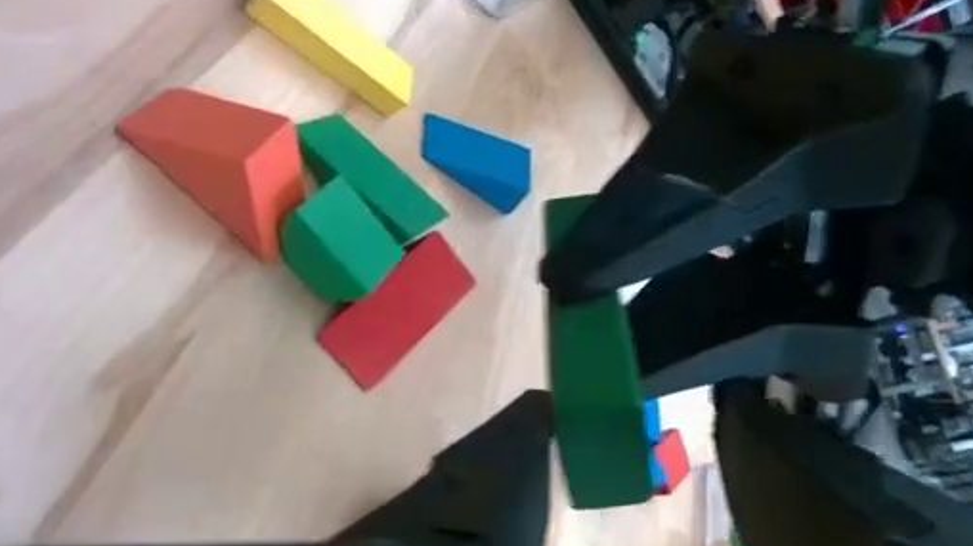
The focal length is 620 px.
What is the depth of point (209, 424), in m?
0.185
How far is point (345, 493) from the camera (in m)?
0.216
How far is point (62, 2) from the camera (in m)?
0.185
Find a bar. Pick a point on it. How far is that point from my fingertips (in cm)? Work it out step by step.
Where the fingertips would meet: pixel (636, 408), depth ≈ 10.9 cm
Bar: pixel (595, 405), depth ≈ 10.3 cm
Forward = object depth - fingertip depth = 10.3 - 10.9 = -0.6 cm
Right of the fingertips ≈ -0.7 cm
Down from the fingertips ≈ -0.1 cm
Distance = √(forward² + right² + down²) = √((-0.6)² + (-0.7)² + (-0.1)²) = 0.9 cm
